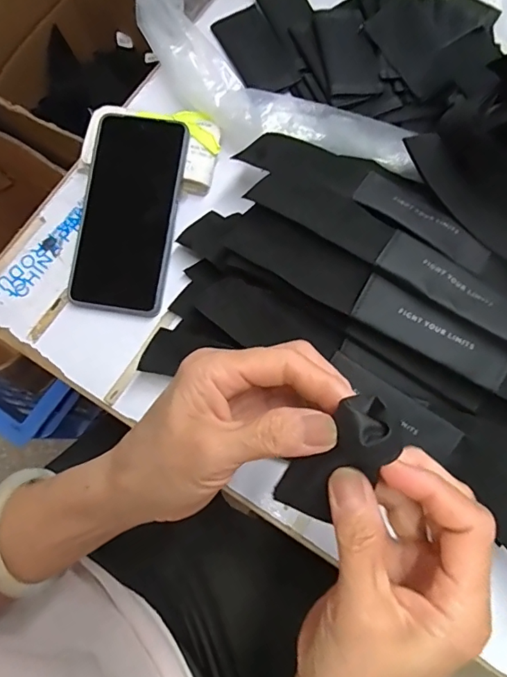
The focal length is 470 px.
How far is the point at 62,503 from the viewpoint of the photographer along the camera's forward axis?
9.44 inches

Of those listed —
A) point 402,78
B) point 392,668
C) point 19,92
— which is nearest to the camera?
point 392,668

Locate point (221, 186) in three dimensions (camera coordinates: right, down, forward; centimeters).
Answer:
(-2.9, -13.7, 42.5)

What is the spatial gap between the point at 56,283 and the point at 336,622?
0.33 m

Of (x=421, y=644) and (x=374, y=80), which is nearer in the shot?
(x=421, y=644)

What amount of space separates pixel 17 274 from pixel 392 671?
38.6cm

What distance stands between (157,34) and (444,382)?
1.275ft

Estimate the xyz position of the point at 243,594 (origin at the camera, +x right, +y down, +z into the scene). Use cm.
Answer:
(-0.8, 21.9, 41.2)

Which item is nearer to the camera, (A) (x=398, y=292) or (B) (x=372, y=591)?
(B) (x=372, y=591)

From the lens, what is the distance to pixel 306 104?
403 millimetres

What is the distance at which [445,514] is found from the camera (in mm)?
198

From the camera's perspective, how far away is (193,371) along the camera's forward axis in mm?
221

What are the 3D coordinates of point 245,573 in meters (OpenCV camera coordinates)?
(-0.007, 0.206, 0.419)

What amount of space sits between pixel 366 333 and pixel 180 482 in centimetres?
18.2

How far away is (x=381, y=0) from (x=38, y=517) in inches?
20.31

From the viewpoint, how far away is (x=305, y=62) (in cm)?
44.3

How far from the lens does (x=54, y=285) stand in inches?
15.92

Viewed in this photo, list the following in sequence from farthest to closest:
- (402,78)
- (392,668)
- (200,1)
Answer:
(200,1) → (402,78) → (392,668)

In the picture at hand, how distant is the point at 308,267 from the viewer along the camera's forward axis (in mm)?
329

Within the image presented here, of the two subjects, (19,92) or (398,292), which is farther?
(19,92)

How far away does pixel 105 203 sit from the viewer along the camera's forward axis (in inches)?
15.95

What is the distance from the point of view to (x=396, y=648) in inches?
7.49

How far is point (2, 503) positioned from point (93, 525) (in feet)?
0.20
